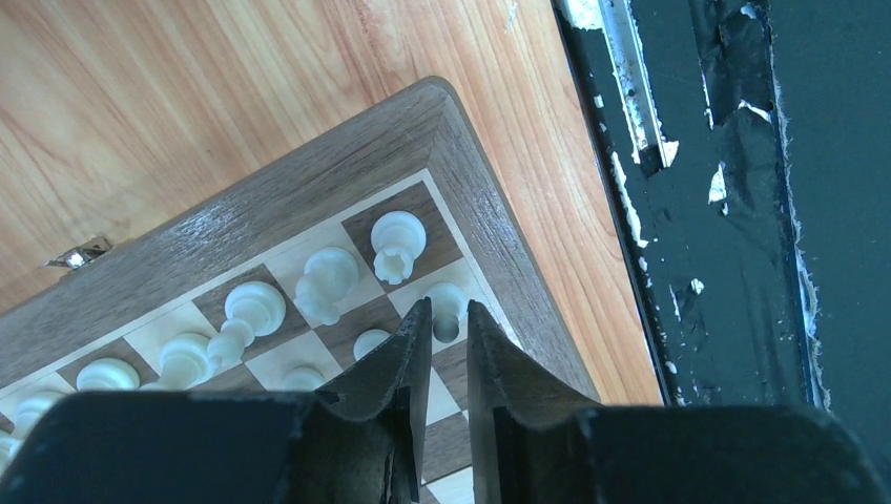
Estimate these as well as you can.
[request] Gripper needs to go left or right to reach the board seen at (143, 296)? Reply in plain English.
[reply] Compared with the jaws, the board seen at (143, 296) is off to the left.
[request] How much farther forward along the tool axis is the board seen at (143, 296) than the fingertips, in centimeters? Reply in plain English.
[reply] Looking down the gripper's axis, the fingertips are behind the board seen at (143, 296) by 0.7 cm.
